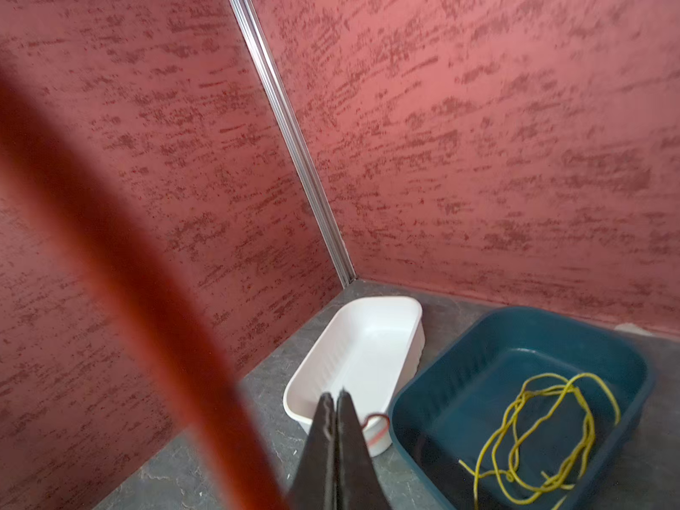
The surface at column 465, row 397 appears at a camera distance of 381 mm.
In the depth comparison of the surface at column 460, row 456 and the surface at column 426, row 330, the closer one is the surface at column 460, row 456.
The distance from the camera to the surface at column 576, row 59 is 306 mm.
